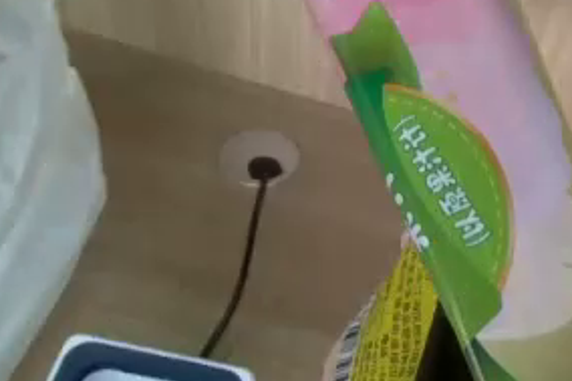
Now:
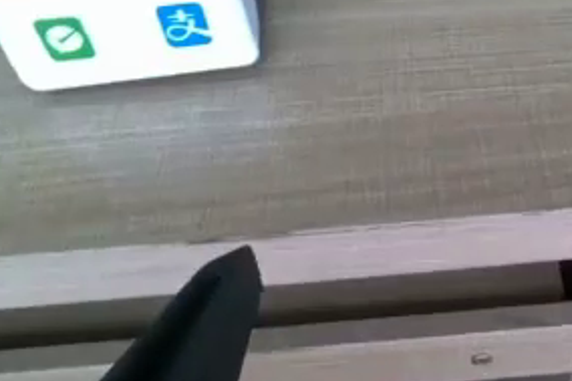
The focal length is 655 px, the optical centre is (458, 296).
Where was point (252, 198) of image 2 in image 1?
out of view
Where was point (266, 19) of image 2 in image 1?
out of view
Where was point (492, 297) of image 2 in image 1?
out of view
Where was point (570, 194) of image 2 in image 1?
out of view
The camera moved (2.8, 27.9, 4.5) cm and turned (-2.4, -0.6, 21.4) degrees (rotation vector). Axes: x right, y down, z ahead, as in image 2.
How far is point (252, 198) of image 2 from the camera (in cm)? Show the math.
Match in image 1: out of view, so can't triangulate
Estimated depth ≈ 24.3 cm
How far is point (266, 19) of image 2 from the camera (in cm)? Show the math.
Match in image 1: out of view, so can't triangulate
Estimated depth ≈ 30.1 cm
